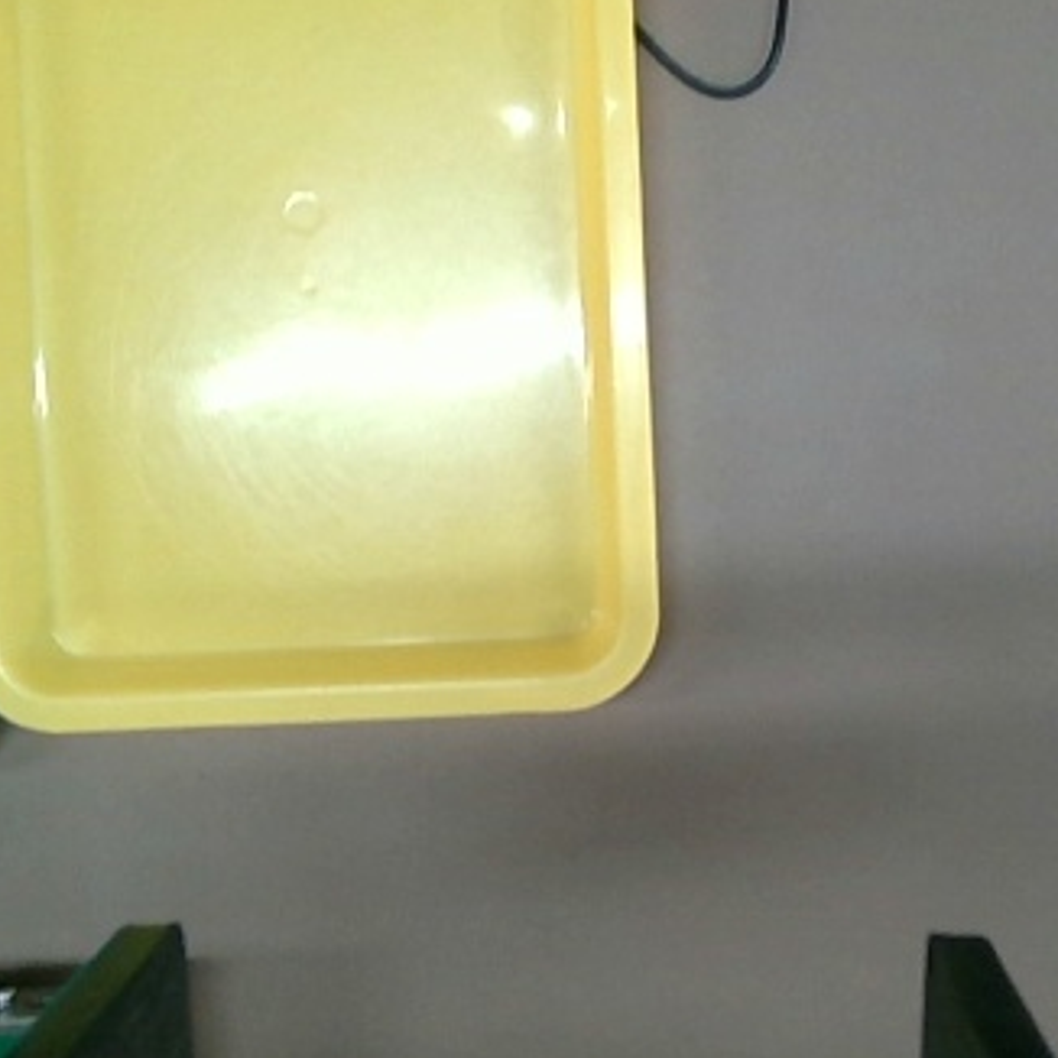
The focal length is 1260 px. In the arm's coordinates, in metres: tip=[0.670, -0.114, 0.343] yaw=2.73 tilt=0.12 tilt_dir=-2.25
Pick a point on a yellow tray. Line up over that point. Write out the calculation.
Yellow tray: at (277, 95)
Where the gripper would land: (590, 661)
Error right in the picture ≈ -0.119 m
Error up in the picture ≈ 0.222 m
Picture right, in the arm's axes = (cos(yaw), sin(yaw)) = (cos(2.73), sin(2.73)) = (-0.916, 0.400)
Picture up, in the arm's axes = (-sin(yaw), cos(yaw)) = (-0.400, -0.916)
Move = error right * picture right + error up * picture up = -0.119 * (-0.916, 0.400) + 0.222 * (-0.400, -0.916) = (0.020, -0.251) m
Goal = tip + move = (0.670, -0.114) + (0.020, -0.251) = (0.690, -0.365) m
Distance to move = sqrt(0.020^2 + (-0.251)^2) = 0.252 m
Lined up to begin with (within 0.02 m)? 0.252 >= 0.02, so no
